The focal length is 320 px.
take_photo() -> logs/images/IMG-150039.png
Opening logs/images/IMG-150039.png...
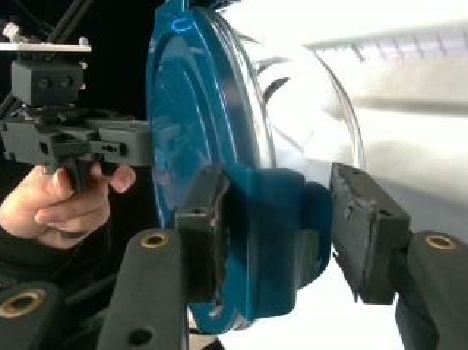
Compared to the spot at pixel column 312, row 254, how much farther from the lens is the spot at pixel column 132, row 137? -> The spot at pixel column 132, row 137 is farther by 111 mm.
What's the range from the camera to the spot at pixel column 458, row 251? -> Looks like 64 mm.
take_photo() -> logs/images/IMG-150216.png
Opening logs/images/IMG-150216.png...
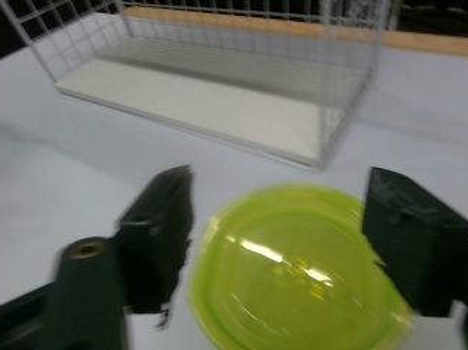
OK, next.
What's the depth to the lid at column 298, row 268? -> That's 160 mm.
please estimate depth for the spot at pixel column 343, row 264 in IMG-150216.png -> Around 156 mm.
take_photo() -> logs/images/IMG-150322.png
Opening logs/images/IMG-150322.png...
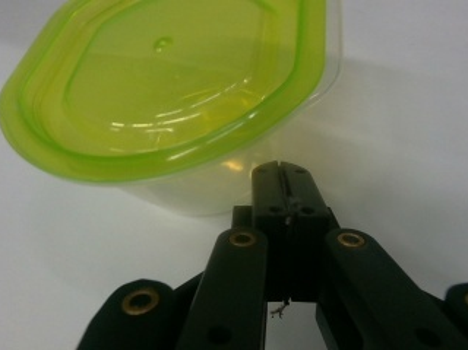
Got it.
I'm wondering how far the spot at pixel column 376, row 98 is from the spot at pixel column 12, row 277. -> 183 mm
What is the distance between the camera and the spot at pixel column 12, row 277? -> The depth is 142 mm.
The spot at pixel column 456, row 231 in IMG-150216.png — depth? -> 64 mm.
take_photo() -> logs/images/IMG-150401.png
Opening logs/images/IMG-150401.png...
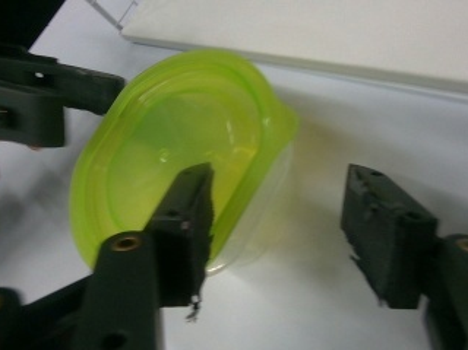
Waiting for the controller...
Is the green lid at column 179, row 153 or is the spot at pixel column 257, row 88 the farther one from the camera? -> That would be the green lid at column 179, row 153.
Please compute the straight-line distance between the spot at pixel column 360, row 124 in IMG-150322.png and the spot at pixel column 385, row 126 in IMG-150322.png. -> I'd say 10 mm.
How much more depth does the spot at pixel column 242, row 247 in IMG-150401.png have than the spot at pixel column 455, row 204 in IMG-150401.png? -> The gap is 41 mm.
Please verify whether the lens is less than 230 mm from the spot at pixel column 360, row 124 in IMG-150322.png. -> yep
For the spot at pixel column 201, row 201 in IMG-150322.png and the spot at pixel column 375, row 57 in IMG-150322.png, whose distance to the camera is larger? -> The spot at pixel column 375, row 57 in IMG-150322.png is deeper.
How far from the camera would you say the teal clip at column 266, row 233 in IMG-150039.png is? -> The camera is 90 mm from the teal clip at column 266, row 233 in IMG-150039.png.
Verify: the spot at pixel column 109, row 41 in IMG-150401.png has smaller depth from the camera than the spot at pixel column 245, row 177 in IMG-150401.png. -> nope
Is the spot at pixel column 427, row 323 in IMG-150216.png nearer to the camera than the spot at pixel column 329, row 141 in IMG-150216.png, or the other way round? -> the spot at pixel column 427, row 323 in IMG-150216.png
